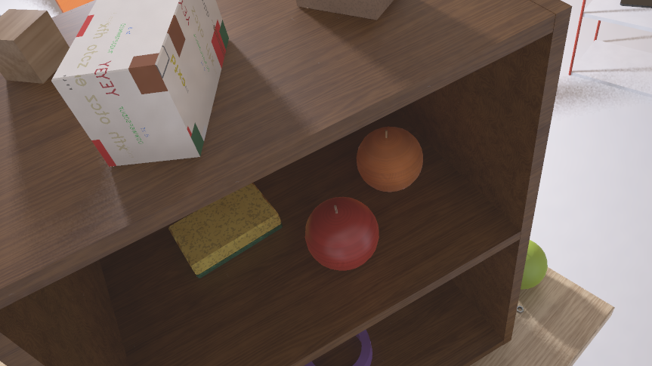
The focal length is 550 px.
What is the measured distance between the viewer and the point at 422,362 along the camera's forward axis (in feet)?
2.49

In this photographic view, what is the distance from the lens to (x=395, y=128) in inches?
24.09

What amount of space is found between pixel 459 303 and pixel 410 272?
28.3 centimetres

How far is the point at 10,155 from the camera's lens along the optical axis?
0.38 m

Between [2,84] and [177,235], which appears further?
[177,235]

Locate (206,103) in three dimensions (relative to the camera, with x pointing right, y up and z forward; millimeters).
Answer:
(-81, 54, 369)

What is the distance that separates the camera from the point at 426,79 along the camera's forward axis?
0.36 m

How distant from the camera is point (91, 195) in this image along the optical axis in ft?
1.12

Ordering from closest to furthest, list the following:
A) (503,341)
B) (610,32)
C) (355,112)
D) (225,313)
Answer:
1. (355,112)
2. (225,313)
3. (503,341)
4. (610,32)

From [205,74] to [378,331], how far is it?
0.54m

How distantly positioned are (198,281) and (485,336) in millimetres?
415

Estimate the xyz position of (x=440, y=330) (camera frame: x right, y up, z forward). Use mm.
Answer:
(165, -211, 786)

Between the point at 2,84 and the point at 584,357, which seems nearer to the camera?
the point at 2,84

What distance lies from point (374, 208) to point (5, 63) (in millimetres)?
385

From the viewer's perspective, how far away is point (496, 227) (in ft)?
1.91

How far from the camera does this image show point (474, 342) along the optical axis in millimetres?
766

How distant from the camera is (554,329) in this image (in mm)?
774
